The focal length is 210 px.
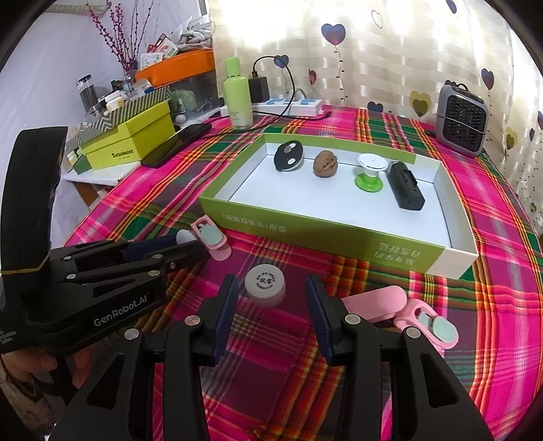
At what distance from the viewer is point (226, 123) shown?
42.9 cm

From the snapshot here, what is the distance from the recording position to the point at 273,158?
0.27 metres

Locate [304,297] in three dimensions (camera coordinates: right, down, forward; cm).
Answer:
(2.4, 4.9, 14.0)

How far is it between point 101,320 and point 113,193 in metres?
0.33

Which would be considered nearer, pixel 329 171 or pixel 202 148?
pixel 329 171

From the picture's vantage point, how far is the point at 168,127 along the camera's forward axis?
433mm

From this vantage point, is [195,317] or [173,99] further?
[173,99]

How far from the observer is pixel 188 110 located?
517 millimetres

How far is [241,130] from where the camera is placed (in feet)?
1.26

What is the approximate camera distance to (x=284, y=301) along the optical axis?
0.460 ft

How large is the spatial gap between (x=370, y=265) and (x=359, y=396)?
0.12 metres

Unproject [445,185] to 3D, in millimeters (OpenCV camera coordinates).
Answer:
(196, -47, 167)

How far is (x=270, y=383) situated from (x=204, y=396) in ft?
0.15

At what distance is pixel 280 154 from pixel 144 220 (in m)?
0.19

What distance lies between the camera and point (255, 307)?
14.0 cm

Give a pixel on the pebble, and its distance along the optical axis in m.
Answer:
(185,236), 0.171 m

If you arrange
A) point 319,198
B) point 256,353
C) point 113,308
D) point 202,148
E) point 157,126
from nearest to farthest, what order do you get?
point 113,308
point 256,353
point 319,198
point 202,148
point 157,126

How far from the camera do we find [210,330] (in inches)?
2.83
